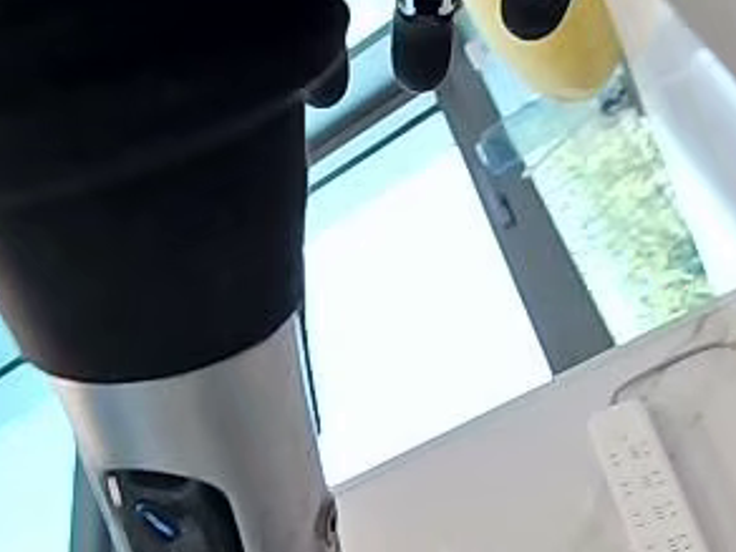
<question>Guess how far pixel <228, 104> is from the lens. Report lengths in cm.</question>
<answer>Around 5.7 centimeters.</answer>
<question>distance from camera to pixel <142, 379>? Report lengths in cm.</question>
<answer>Around 6.6 centimeters.</answer>
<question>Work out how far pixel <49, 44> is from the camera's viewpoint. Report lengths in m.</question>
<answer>Around 0.051 meters.</answer>
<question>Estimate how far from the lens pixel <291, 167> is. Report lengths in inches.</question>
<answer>Around 2.7 inches.</answer>
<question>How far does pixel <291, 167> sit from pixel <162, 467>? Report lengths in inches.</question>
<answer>Around 1.2 inches.</answer>
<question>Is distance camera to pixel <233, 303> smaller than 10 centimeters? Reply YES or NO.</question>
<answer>YES.</answer>
